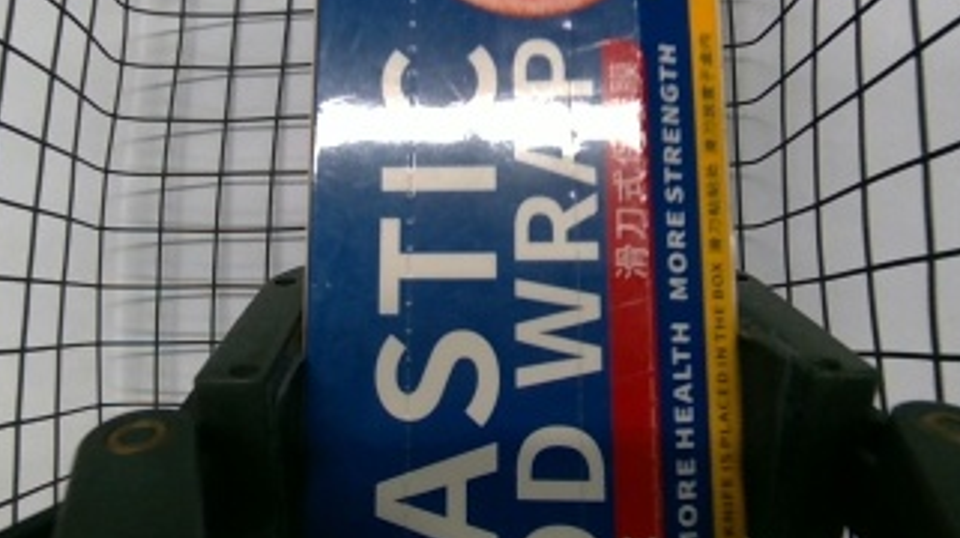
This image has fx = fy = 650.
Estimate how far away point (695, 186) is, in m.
0.06
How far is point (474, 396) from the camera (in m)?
0.06
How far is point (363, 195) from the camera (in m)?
0.07
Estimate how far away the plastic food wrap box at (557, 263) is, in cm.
6.5
